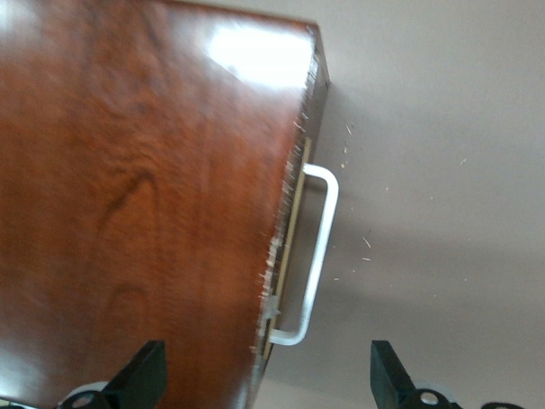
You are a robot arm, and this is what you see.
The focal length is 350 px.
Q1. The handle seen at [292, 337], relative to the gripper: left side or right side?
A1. Right

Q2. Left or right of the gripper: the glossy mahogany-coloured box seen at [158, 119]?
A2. Left

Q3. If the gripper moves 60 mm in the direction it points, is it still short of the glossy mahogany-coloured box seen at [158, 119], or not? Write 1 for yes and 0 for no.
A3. 1

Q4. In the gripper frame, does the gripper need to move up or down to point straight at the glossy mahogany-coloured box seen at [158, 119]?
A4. Up

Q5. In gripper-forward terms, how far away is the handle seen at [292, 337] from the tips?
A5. 0.16 m

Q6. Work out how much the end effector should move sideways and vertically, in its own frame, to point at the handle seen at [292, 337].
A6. Right by 0.01 m, then down by 0.06 m

